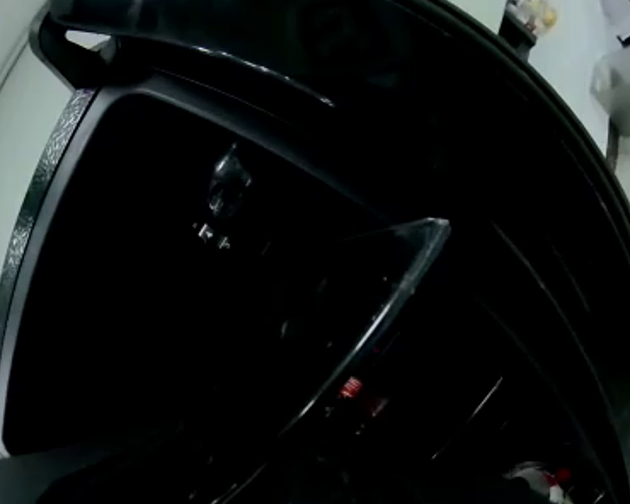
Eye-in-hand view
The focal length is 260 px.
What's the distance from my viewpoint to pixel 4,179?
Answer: Roughly 612 mm.
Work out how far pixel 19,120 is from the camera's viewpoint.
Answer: Roughly 629 mm.
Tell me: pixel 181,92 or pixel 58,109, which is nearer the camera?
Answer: Pixel 181,92.
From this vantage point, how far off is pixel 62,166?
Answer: Roughly 98 mm.
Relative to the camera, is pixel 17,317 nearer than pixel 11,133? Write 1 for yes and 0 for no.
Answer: 1
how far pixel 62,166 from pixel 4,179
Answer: Roughly 1327 mm.
